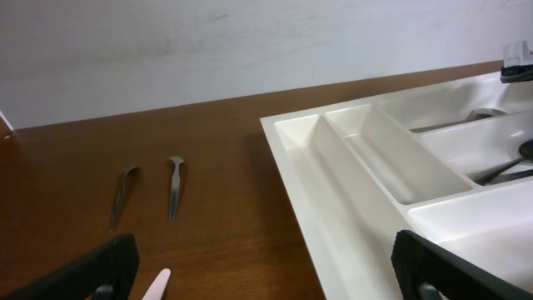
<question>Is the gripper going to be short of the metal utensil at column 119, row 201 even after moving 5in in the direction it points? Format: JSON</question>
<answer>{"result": true}</answer>
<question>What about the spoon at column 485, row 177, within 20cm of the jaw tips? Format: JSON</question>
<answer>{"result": false}</answer>
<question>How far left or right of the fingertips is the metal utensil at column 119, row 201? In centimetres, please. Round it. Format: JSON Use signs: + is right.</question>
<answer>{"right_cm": -20}</answer>
